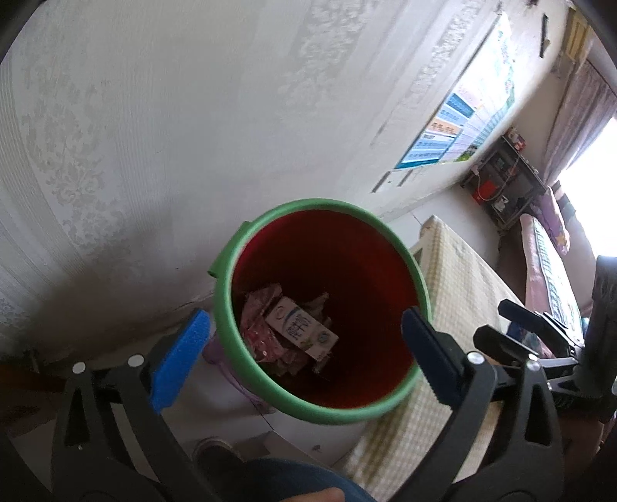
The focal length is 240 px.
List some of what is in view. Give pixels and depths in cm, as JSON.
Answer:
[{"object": "milk carton", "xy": [303, 328], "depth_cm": 35.0}, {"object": "bin", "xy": [231, 340], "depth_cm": 16.3}, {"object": "crumpled pink wrapper", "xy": [258, 328], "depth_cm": 34.4}, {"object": "patterned wall", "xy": [154, 116], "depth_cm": 15.8}]

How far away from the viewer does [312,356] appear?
0.339 metres

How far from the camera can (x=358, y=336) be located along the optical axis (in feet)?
1.197

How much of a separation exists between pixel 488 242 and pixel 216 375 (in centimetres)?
210.4

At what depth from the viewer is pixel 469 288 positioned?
36.1cm

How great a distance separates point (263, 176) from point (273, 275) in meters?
0.155

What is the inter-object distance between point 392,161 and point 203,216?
47.8 centimetres

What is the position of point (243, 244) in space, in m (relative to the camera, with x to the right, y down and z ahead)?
(-0.061, 0.001, 0.223)

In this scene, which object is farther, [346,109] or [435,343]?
[346,109]

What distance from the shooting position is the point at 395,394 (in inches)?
7.02

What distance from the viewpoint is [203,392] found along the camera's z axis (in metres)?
0.480

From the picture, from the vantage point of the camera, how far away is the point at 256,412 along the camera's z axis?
1.639 feet

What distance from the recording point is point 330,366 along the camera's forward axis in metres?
0.366

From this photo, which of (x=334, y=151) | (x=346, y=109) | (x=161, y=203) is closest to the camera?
(x=161, y=203)

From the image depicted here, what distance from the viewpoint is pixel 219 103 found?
0.631 ft

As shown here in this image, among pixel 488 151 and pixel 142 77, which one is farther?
pixel 488 151

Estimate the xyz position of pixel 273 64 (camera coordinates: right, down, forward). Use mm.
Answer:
(-33, -176, 185)

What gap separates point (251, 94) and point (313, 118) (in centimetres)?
10.6
